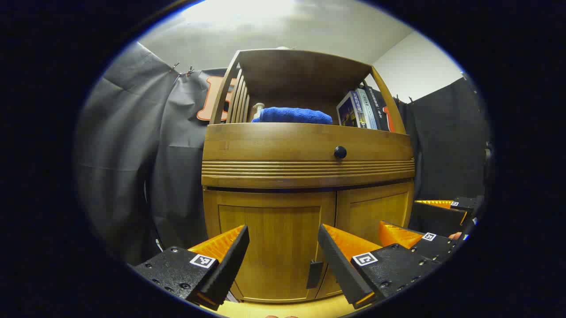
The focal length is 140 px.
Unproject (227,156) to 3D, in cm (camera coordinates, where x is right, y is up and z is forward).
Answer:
(-10.9, 1.1, 26.6)

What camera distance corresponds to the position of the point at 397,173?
0.281m

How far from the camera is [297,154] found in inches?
10.90

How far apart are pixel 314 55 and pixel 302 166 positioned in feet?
1.758

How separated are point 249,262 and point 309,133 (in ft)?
1.195

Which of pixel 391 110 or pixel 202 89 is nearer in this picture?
pixel 391 110

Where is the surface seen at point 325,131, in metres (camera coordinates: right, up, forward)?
(0.095, 0.074, 0.293)

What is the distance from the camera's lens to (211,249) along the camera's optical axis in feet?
0.270

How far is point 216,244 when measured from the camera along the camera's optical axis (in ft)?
0.305

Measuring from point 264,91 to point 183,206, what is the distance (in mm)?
784

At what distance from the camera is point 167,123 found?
51.5cm

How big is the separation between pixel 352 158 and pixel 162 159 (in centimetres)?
72.5

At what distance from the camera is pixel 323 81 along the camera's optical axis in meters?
0.584

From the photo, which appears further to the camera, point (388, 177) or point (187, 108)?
point (187, 108)

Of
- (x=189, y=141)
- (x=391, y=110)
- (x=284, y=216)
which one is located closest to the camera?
(x=284, y=216)

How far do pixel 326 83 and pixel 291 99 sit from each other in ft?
0.739

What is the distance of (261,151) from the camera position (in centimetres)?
27.3

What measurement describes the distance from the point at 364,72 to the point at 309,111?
47.1cm

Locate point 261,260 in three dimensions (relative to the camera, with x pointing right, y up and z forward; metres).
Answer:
(-0.046, -0.257, 0.245)

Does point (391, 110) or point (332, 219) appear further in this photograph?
point (391, 110)

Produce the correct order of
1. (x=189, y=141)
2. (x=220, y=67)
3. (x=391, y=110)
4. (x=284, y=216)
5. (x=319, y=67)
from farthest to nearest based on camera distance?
1. (x=220, y=67)
2. (x=189, y=141)
3. (x=319, y=67)
4. (x=391, y=110)
5. (x=284, y=216)

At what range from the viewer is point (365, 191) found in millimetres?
280

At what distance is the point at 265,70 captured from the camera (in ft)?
1.729
